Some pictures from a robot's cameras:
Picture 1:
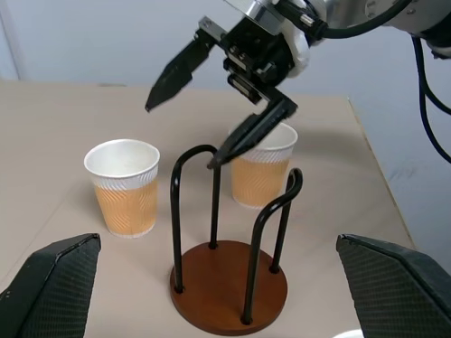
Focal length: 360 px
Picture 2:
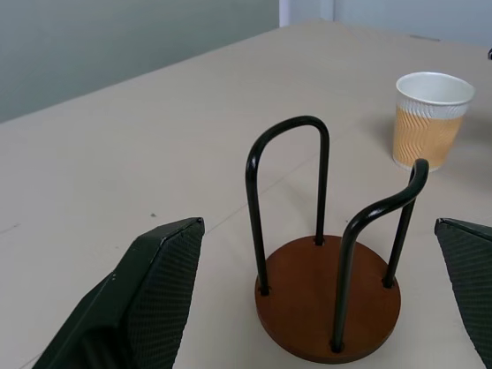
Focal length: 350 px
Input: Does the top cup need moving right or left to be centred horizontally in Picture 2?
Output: left
